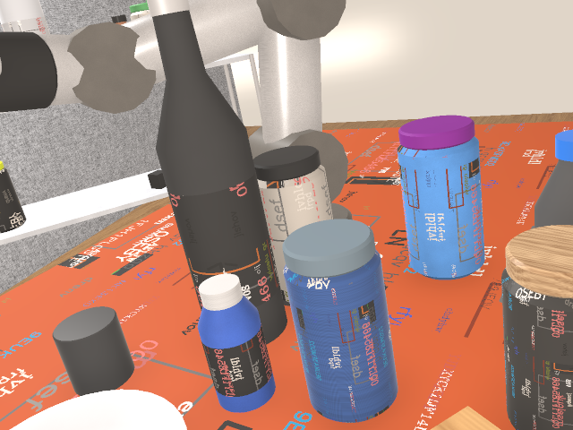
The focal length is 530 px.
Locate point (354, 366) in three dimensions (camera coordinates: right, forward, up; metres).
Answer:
(0.045, 0.347, -0.099)

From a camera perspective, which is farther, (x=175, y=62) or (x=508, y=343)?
(x=175, y=62)

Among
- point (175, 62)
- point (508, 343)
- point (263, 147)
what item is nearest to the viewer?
point (508, 343)

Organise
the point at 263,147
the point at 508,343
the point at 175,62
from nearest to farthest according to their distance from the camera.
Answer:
the point at 508,343 < the point at 175,62 < the point at 263,147

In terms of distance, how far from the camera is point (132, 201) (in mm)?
1225

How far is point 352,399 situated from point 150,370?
0.203m

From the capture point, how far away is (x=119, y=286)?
0.648 metres

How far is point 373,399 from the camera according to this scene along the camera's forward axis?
360 millimetres

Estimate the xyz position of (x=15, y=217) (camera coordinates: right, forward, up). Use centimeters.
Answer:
(-59.2, 118.3, -0.5)

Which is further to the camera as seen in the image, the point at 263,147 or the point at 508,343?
the point at 263,147

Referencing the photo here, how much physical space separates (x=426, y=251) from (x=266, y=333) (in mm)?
173

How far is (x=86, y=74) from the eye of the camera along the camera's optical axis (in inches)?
20.75

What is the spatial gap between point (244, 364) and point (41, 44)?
1.138ft

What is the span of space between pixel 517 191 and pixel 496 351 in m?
0.341

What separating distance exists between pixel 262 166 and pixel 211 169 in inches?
3.03

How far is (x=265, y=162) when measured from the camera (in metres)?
0.491

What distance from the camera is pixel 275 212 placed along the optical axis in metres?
0.491

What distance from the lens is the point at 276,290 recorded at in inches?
18.91

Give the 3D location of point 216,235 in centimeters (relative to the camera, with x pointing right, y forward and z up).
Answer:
(-5.7, 43.4, -1.6)

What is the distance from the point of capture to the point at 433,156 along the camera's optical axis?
1.548ft

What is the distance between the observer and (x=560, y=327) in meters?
0.278

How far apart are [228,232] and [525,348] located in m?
0.235
